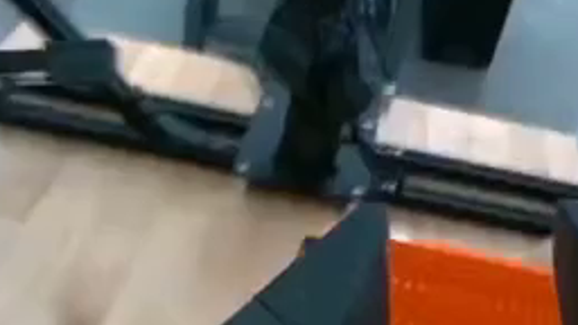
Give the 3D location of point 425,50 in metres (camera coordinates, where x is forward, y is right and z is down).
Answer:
(2.141, 0.412, -0.335)

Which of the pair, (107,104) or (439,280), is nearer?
(439,280)

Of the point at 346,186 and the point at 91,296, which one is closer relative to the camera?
the point at 91,296

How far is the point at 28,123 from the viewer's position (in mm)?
722

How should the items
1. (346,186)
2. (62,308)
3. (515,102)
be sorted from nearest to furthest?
(62,308) < (346,186) < (515,102)

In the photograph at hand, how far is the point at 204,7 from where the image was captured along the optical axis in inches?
73.38

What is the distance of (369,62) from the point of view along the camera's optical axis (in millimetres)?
633

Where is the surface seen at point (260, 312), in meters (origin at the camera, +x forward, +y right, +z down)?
(0.074, -0.002, 0.015)

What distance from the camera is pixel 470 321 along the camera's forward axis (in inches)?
14.63

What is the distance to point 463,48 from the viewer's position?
2.133 meters

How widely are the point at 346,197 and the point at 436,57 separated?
154.3 centimetres

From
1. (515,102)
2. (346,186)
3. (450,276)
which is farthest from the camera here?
(515,102)

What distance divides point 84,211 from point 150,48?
9.72 inches

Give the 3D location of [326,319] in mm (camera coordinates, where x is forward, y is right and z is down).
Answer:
(72, 4, 15)

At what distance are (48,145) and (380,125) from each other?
308mm

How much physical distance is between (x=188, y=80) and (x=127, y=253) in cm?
23.4

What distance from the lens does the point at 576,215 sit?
98mm

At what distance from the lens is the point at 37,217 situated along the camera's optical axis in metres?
0.634

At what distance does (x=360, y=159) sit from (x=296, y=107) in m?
0.085

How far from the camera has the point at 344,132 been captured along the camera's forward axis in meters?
0.686

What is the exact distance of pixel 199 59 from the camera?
2.687ft

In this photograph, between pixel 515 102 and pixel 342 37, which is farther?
pixel 515 102

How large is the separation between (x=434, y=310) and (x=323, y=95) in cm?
29.7
